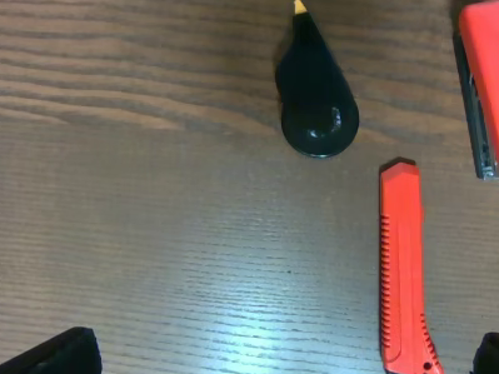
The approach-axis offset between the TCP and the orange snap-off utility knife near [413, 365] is 11.3 cm.
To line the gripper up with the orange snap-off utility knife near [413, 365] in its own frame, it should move 8.1 cm right and 12.8 cm down.
